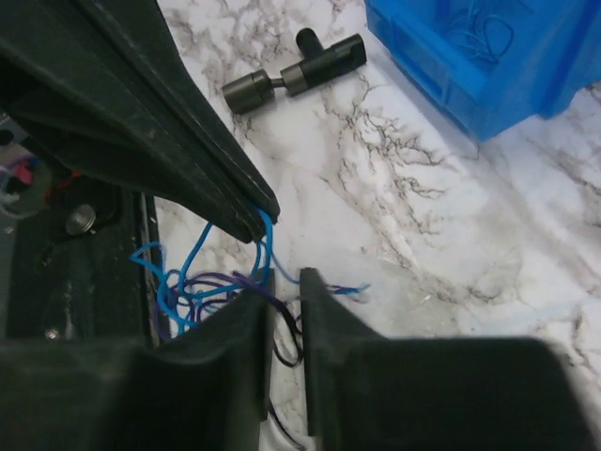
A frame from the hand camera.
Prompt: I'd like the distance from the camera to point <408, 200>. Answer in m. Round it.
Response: It's roughly 0.26 m from the lens.

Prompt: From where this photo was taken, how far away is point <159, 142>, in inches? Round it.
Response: I'd say 3 in.

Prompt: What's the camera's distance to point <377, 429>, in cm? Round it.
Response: Depth: 3 cm.

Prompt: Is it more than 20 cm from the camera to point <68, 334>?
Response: yes

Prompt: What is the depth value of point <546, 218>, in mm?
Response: About 231 mm.

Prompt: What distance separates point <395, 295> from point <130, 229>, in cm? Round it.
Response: Somewhere around 23 cm.

